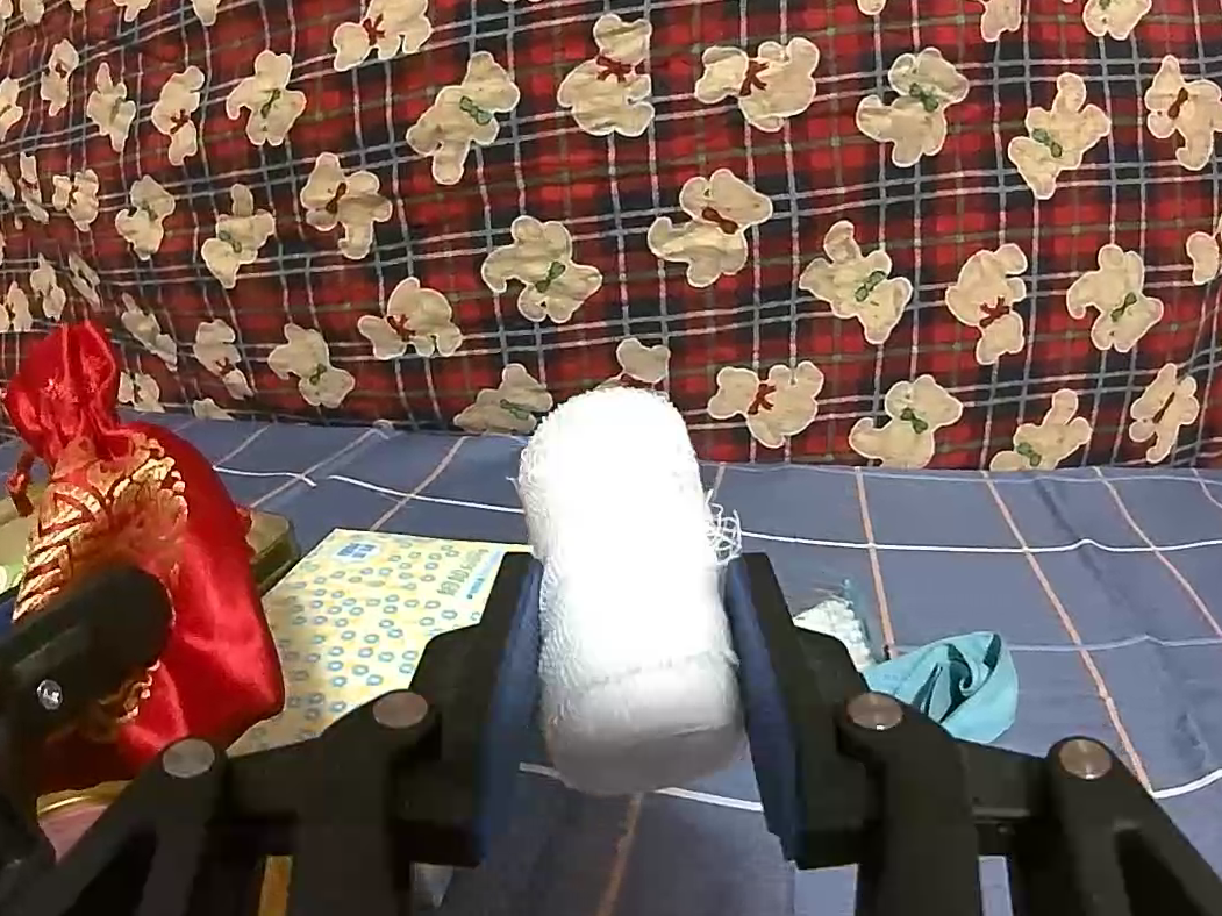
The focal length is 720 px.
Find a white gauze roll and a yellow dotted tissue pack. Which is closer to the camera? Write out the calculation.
White gauze roll: pixel (636, 666), depth ≈ 9.7 cm
Yellow dotted tissue pack: pixel (352, 614), depth ≈ 20.6 cm
Depths: 9.7 < 20.6
Answer: white gauze roll
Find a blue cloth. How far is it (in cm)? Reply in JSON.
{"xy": [959, 682], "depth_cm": 20.7}
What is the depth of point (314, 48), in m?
0.411
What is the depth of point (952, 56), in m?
0.364
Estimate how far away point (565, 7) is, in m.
0.382
